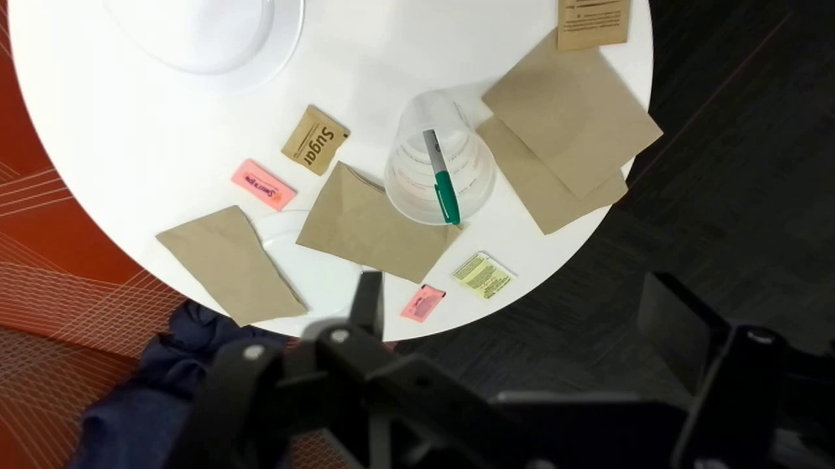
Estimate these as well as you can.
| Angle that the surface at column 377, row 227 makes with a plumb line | 88° |
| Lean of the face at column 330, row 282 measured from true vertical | 87° |
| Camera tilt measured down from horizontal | 53° |
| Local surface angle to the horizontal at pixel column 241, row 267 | 7° |
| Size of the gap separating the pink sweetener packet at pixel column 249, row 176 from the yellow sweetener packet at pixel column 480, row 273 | 21.7 cm |
